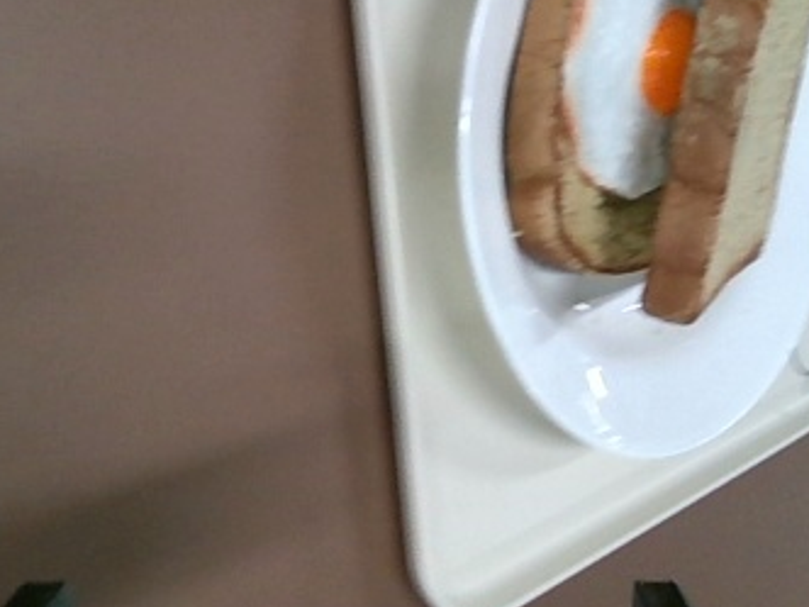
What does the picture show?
A white plate holding thick bread with a fried egg sits on a cream tray on a brown surface.
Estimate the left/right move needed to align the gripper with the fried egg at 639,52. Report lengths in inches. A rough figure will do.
Right: 3 inches.
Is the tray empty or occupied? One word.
Occupied
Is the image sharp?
No, it's slightly blurry
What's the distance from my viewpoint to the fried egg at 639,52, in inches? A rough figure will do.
11 inches.
